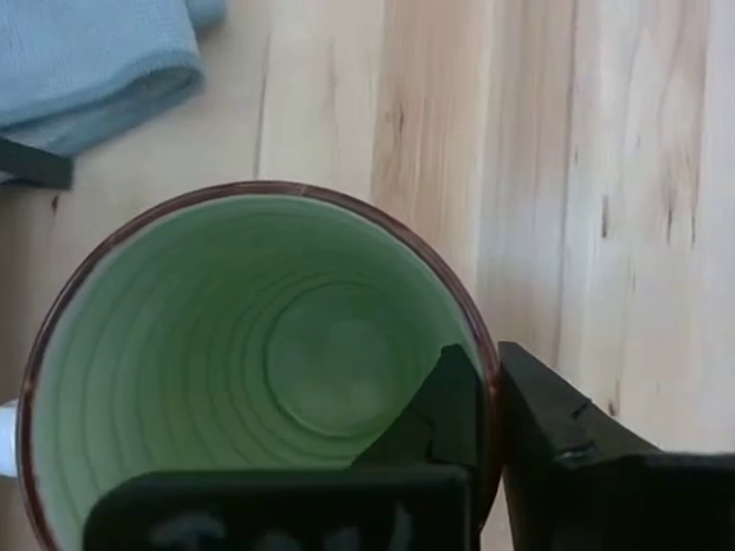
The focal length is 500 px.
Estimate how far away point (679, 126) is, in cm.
20.0
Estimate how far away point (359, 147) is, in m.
0.195
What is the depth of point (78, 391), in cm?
10.1
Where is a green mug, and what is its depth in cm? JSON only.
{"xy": [256, 319], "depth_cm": 15.4}
